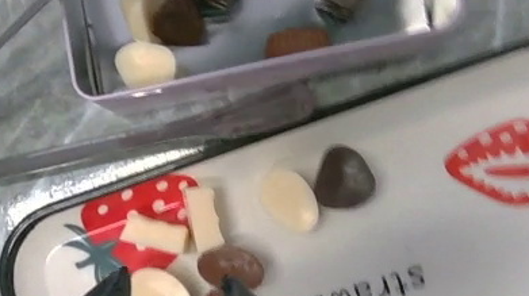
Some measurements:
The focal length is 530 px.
If arms enter from the left and right edges of the photo and the nearer arm always does the grasp, should the left arm take the strawberry-print tray seen at (478, 273)?
Answer:
no
Starting from the middle of the photo, should the arm slide left or right to touch the strawberry-print tray seen at (478, 273)?
Answer:
right
